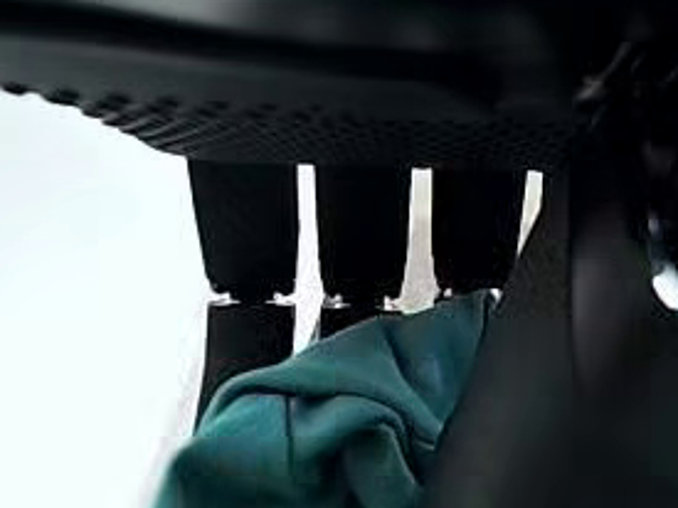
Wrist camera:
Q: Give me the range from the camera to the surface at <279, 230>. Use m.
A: Somewhere near 0.139 m.
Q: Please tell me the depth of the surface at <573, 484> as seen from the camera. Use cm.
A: It's roughly 5.8 cm from the lens.
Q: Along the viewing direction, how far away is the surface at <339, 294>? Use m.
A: About 0.148 m from the camera.
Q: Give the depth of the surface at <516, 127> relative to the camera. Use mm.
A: I'd estimate 75 mm.
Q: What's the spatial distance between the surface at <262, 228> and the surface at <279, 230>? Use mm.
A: I get 3 mm.
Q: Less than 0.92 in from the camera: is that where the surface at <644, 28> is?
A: nope
